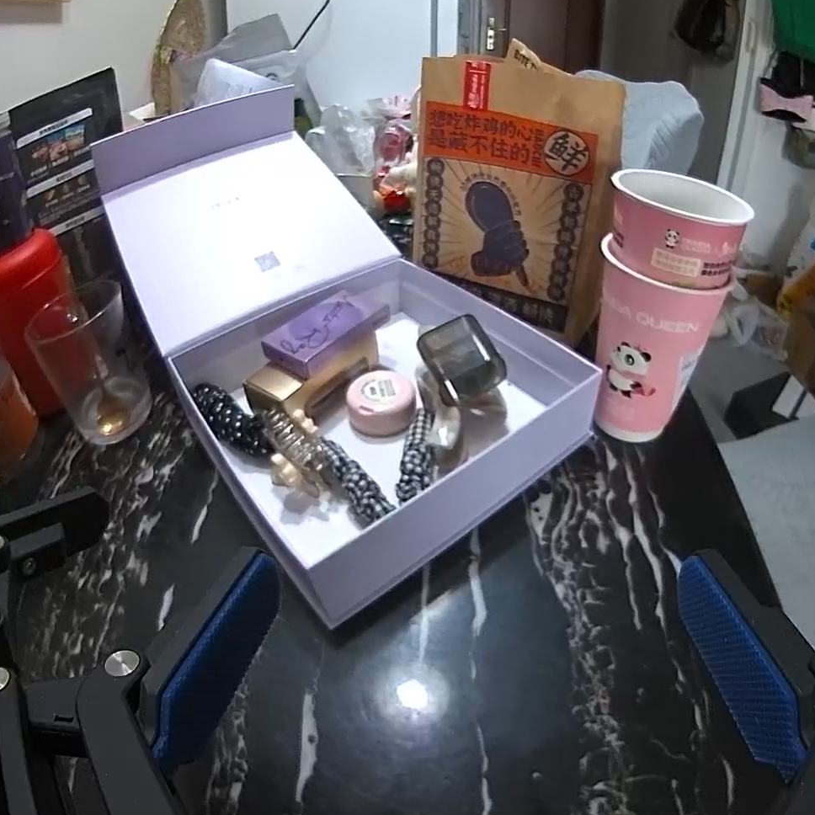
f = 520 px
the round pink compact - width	4.7 centimeters
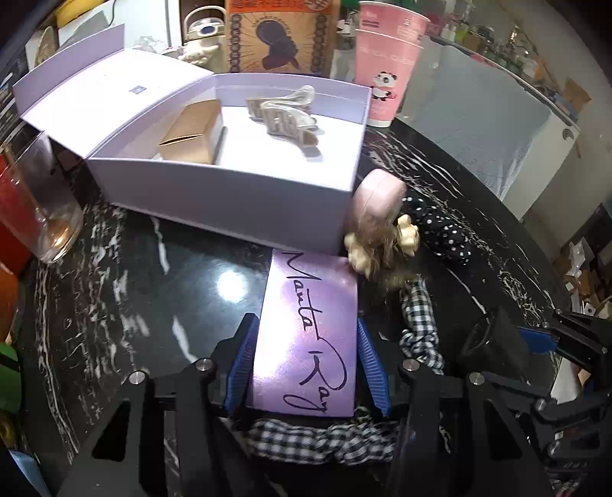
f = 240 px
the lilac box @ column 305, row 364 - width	4.7 centimeters
